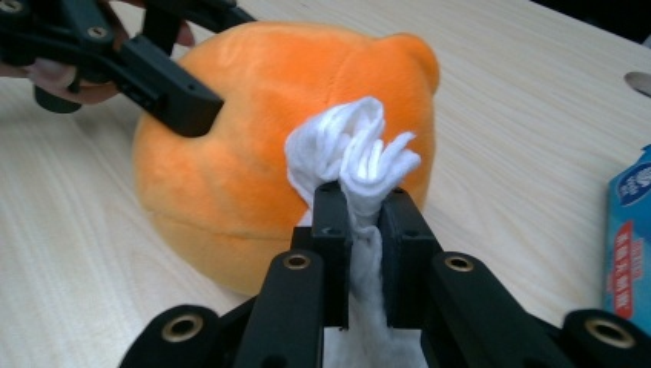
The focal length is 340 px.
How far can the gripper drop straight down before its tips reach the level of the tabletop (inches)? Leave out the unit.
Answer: 3
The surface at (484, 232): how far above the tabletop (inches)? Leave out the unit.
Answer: 0
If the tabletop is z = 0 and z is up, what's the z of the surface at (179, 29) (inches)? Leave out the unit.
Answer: 3
